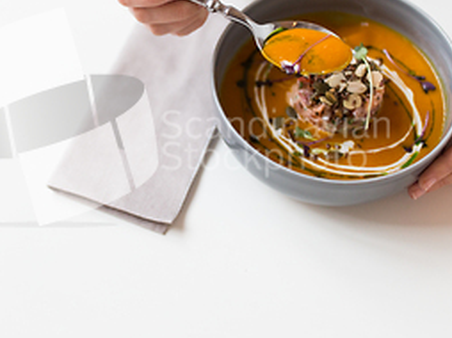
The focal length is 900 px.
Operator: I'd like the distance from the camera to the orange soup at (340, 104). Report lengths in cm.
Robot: approximately 57.4 centimeters
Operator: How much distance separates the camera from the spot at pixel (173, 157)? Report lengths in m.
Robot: approximately 0.598 meters
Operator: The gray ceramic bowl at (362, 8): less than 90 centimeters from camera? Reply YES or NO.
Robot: YES
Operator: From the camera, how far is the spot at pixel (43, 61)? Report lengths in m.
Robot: approximately 0.639 meters
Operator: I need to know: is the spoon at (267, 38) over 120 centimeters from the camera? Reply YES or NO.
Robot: NO
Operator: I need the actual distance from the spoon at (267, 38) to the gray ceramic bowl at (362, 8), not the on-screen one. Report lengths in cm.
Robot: approximately 7.4 centimeters
